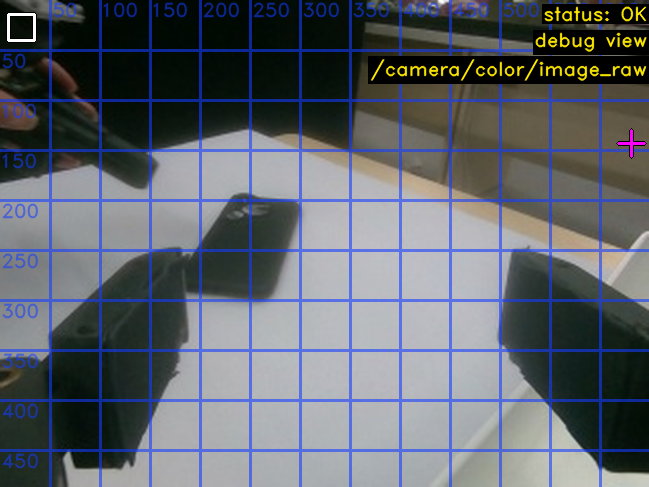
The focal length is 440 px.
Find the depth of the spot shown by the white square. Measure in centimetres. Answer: 25.8
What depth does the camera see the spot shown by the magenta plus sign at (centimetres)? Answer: 141.0
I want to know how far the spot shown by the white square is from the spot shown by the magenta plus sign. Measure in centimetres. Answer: 163.1
